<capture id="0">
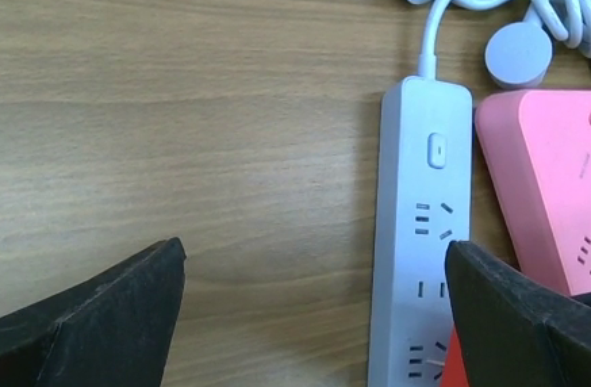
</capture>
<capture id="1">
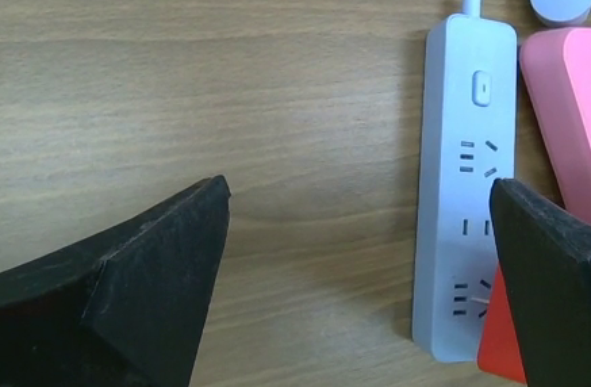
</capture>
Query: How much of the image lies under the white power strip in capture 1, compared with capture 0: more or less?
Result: more
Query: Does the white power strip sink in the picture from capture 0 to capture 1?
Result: no
